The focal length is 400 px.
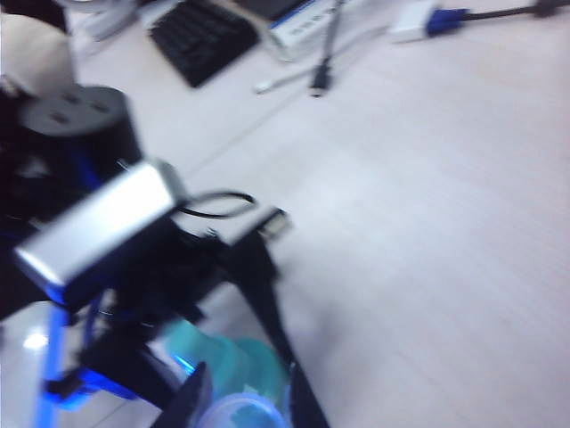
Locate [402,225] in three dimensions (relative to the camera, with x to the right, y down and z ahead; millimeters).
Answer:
(83, 9, 299)

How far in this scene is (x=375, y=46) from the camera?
1.565 feet

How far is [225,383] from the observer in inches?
7.60

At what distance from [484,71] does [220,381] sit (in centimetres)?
34.0

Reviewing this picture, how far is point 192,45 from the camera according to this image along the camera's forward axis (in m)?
0.592

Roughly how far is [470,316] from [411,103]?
0.718 ft

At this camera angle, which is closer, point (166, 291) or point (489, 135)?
point (166, 291)

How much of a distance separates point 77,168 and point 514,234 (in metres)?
0.261

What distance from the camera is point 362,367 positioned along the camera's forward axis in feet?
0.807

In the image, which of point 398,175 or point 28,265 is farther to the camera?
point 398,175

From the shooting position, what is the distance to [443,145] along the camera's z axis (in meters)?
0.330

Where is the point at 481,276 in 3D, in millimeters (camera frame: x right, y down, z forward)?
(117, 39, 249)

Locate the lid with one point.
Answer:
[242,415]

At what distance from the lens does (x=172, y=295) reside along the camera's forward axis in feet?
0.748

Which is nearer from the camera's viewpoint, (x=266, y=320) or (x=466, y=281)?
(x=266, y=320)

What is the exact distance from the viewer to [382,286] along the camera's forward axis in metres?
0.274

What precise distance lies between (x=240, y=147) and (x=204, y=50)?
211mm

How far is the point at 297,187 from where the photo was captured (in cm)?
37.7
